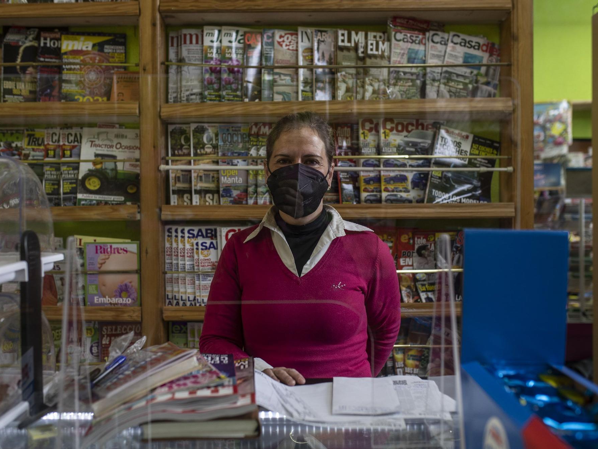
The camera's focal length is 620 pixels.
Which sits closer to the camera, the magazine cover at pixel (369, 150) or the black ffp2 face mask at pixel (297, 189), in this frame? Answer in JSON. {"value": "black ffp2 face mask"}
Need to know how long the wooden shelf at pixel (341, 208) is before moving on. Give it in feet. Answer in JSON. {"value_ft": 3.5}
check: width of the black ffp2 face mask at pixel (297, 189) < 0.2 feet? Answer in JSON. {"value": false}
